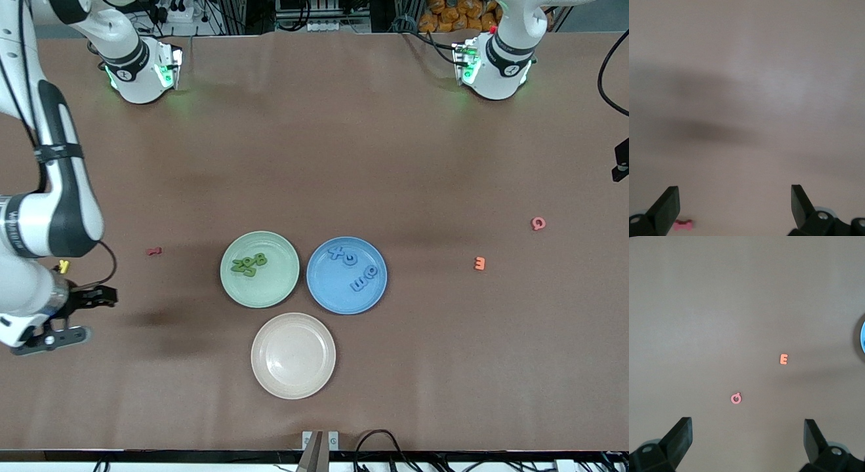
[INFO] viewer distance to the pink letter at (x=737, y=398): 62.7 centimeters
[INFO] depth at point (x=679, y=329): 62.7 centimeters
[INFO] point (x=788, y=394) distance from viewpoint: 61.8 centimeters
